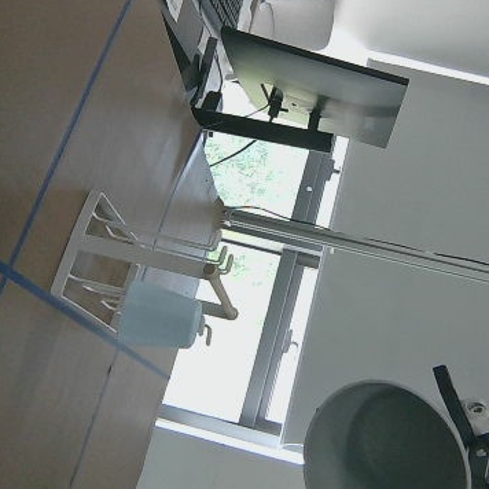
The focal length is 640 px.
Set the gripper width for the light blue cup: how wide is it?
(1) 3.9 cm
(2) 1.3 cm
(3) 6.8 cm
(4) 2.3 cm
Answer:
(3) 6.8 cm
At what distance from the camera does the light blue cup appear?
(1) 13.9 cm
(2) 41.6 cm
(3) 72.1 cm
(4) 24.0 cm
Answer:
(3) 72.1 cm
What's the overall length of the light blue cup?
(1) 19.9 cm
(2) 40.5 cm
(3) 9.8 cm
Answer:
(3) 9.8 cm
